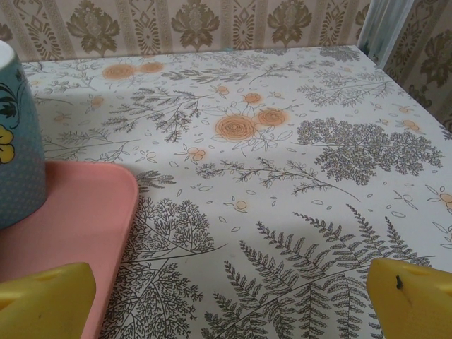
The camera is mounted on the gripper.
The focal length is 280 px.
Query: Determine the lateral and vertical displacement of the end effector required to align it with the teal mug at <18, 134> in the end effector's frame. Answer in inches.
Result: You'd move 4.7in to the left and 1.0in up.
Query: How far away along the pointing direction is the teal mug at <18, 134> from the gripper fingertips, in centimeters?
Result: 7.8cm.
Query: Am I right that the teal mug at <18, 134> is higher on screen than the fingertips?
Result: Yes.
